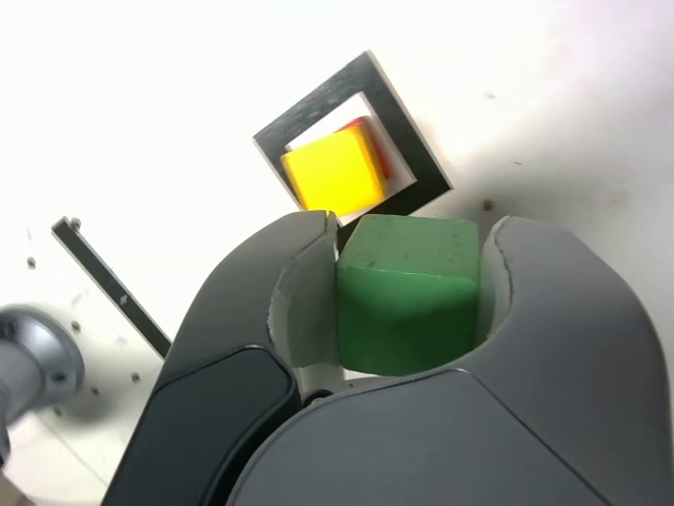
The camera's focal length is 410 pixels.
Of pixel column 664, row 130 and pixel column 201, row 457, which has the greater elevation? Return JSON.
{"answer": "pixel column 201, row 457"}

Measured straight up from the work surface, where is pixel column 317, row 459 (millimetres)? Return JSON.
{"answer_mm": 248}

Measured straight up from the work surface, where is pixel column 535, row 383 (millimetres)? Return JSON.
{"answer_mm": 236}

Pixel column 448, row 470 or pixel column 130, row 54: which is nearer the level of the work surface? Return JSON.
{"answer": "pixel column 130, row 54"}

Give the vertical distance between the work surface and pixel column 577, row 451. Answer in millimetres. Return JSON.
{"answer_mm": 245}

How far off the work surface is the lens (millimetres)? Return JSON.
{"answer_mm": 287}

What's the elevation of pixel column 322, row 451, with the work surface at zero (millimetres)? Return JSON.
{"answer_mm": 247}

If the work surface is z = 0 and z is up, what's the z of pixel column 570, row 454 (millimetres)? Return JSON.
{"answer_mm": 245}

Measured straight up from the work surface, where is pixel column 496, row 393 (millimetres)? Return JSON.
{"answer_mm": 238}

